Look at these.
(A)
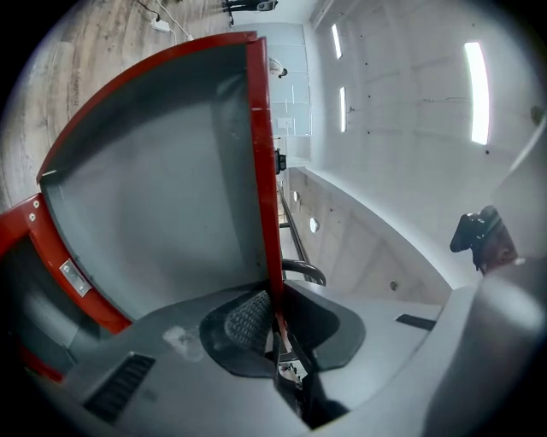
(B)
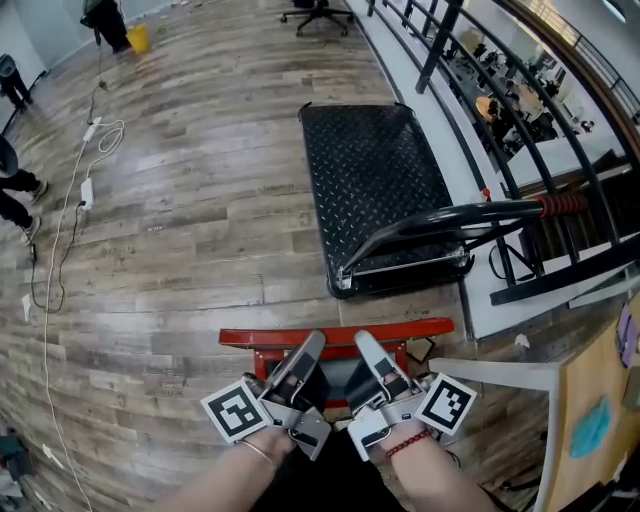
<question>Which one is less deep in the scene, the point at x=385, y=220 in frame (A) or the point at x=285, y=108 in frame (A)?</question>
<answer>point at x=385, y=220 in frame (A)</answer>
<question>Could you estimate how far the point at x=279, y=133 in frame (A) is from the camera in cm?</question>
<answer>381</answer>
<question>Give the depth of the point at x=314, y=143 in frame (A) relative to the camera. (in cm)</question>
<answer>405</answer>
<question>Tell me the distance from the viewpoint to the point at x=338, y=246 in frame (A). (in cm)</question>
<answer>477</answer>
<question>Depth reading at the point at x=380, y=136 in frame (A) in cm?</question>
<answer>246</answer>
